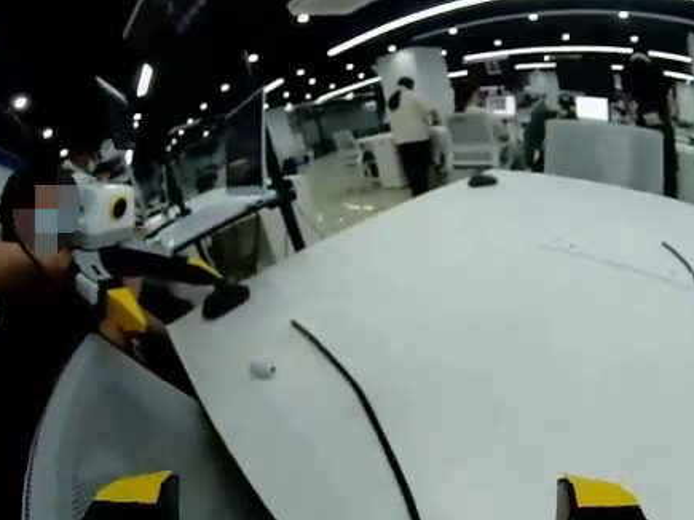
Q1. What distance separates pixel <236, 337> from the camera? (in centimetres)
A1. 49.5 cm

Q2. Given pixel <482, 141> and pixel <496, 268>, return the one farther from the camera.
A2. pixel <482, 141>

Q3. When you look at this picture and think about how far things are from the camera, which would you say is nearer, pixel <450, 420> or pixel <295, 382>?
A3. pixel <450, 420>

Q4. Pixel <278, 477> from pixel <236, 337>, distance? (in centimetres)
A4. 27.9 cm

